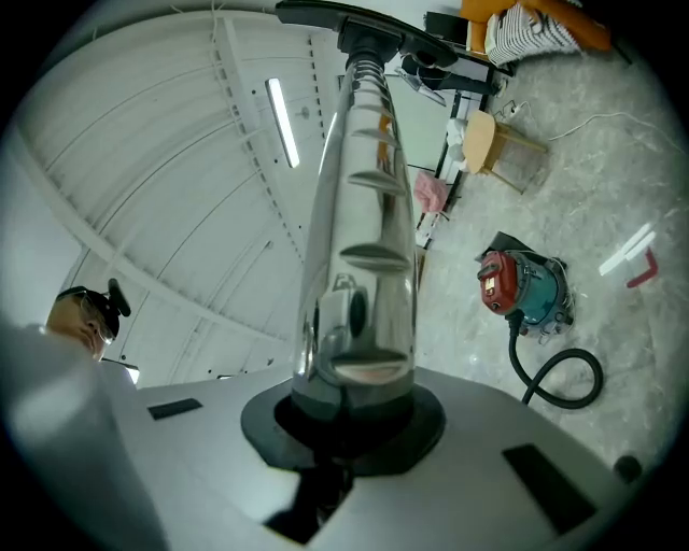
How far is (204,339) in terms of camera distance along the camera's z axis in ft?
5.742

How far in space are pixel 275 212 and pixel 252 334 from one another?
209.5 cm

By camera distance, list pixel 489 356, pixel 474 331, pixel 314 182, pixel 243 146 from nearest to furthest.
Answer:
pixel 489 356
pixel 474 331
pixel 243 146
pixel 314 182

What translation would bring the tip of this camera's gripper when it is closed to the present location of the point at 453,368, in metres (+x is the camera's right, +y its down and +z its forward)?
(1.046, 0.841, 1.167)

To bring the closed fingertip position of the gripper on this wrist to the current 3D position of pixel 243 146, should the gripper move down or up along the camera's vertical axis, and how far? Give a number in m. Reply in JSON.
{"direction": "up", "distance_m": 1.625}

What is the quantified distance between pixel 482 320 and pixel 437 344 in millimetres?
900

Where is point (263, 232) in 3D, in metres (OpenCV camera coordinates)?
(-1.296, -0.672, 2.370)

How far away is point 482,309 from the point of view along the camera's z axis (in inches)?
46.11

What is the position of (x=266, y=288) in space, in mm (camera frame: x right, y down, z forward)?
(-1466, 248, 2849)

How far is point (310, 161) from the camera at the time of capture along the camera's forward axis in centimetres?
280.0

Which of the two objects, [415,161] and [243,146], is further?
[415,161]

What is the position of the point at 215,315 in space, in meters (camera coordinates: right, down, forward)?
(-1.624, 0.505, 1.700)

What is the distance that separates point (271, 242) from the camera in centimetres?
263.4

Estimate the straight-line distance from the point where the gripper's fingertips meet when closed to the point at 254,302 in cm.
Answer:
300.6

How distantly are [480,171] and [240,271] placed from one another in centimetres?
295.4

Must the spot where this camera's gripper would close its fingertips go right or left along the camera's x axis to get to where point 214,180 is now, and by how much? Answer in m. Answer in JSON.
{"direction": "left", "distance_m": 1.428}

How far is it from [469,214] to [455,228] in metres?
0.518

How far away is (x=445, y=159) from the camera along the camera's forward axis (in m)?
2.441

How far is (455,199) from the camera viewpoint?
8.816 feet

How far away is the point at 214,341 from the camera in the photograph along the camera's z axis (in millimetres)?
1941

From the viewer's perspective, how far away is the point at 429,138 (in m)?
2.317

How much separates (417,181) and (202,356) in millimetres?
4952

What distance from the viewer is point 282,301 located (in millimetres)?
3476

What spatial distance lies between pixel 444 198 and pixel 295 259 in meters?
3.260

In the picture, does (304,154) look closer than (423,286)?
Yes

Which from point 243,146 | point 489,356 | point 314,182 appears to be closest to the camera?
point 489,356

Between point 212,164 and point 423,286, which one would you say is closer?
point 212,164
